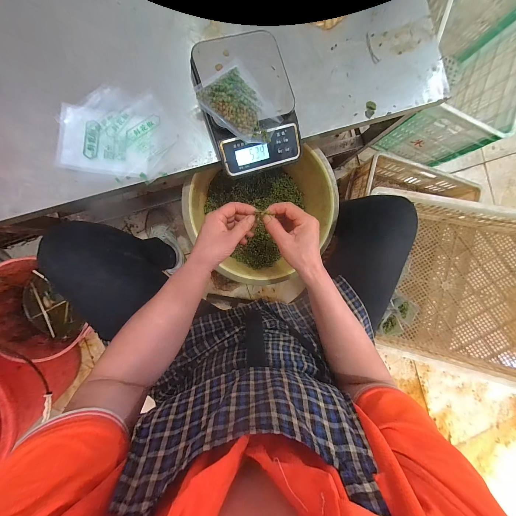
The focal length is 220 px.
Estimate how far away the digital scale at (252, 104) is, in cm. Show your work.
Edge pixels: (228, 36), (263, 170)
Physical size ≈ 24.1 cm
Apparent size = sqrt((263 - 228)^2 + (170 - 36)^2) = 138 px
Depth = focal length * physical size / apparent size = 220 * 24.1 / 138 = 38.4 cm
